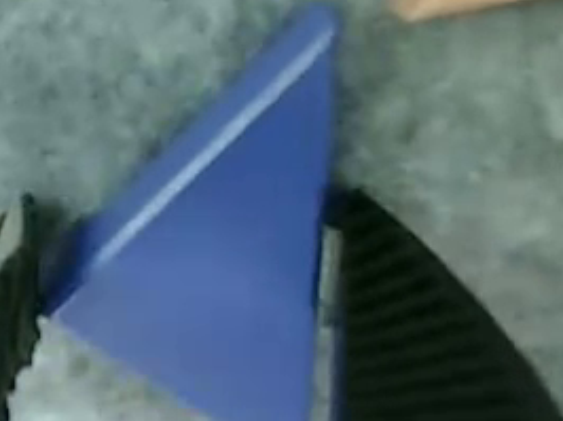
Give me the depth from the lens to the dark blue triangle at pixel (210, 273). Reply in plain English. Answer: The range from the camera to the dark blue triangle at pixel (210, 273) is 11.6 centimeters.
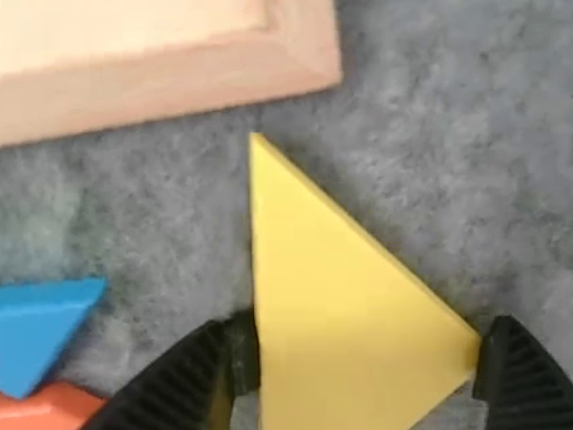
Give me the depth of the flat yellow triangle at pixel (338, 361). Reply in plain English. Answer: The range from the camera to the flat yellow triangle at pixel (338, 361) is 12.0 centimeters.
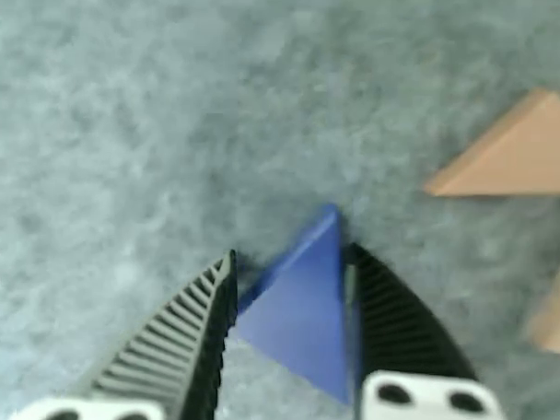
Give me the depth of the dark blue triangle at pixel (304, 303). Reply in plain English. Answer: The range from the camera to the dark blue triangle at pixel (304, 303) is 11.7 centimeters.
